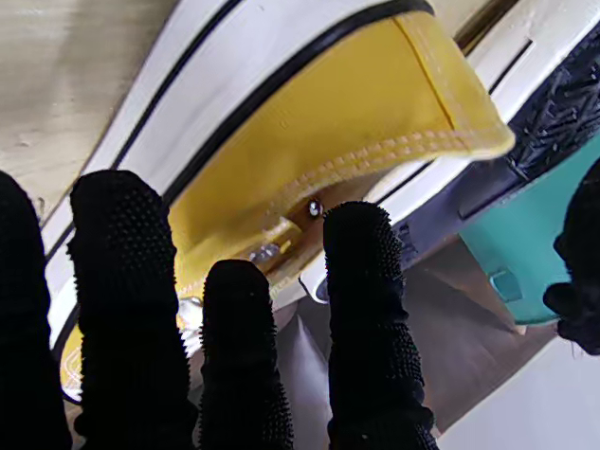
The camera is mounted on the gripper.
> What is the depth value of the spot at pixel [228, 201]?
4.8in
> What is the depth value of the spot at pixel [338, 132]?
4.5in
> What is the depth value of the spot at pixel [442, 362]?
26.1in
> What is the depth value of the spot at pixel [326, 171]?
4.6in
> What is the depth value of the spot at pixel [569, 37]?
8.1in
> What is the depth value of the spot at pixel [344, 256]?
4.7in
